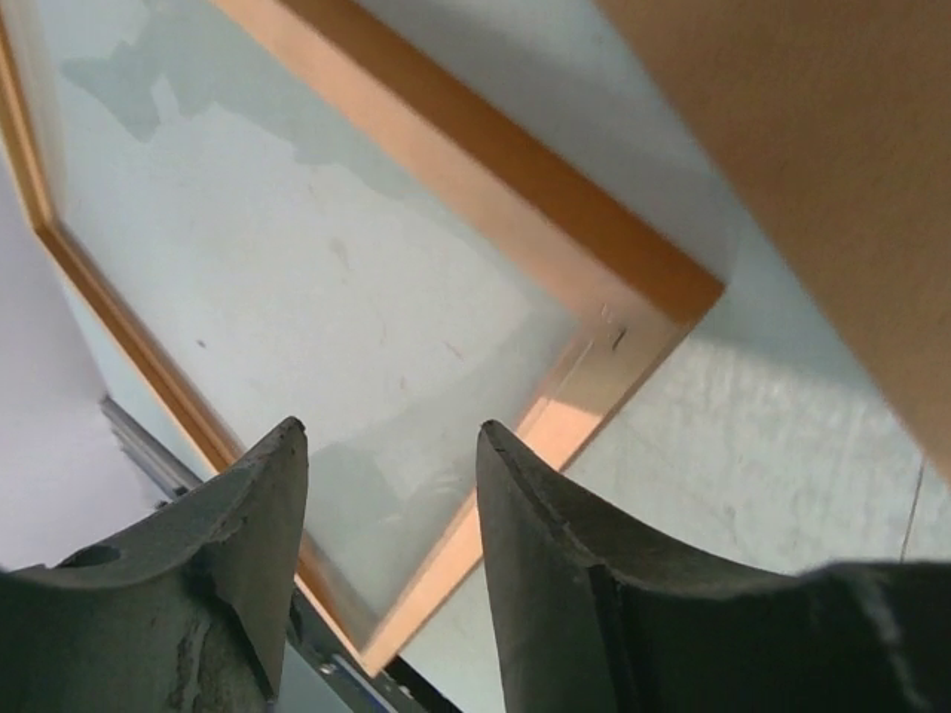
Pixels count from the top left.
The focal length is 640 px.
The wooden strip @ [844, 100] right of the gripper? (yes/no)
Yes.

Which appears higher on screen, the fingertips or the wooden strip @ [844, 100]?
The wooden strip @ [844, 100].

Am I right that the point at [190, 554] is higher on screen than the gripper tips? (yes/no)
No.

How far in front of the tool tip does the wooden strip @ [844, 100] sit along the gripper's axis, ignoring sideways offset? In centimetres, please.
1 cm.

